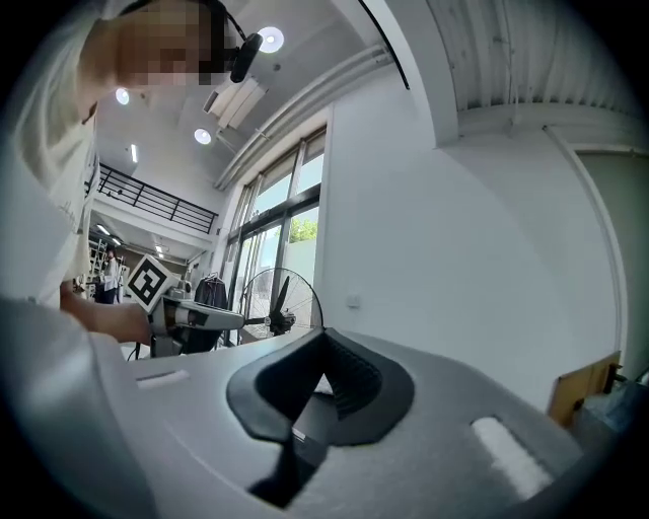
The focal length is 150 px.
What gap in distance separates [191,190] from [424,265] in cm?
544.6

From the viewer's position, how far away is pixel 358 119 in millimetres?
1511

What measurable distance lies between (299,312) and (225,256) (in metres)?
3.257

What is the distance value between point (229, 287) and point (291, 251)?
1.805 meters

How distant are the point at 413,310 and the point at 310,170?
7.789ft

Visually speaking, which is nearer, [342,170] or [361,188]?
[361,188]

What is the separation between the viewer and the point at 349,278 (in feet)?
3.522

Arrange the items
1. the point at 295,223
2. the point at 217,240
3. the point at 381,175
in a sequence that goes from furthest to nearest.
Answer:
1. the point at 217,240
2. the point at 295,223
3. the point at 381,175

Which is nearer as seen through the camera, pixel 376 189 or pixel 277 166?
pixel 376 189

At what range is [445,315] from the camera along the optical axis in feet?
2.140

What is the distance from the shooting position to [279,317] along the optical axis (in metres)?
0.975

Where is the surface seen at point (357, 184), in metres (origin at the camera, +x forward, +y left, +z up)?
(1.244, -0.274, 0.583)

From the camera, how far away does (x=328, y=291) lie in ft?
3.775

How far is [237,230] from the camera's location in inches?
124.32

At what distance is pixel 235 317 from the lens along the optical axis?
21.3 cm

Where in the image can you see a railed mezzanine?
(152,198)

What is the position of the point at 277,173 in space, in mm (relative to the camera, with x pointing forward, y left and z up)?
(3093, 1059, 1741)

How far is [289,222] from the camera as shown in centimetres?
221.5
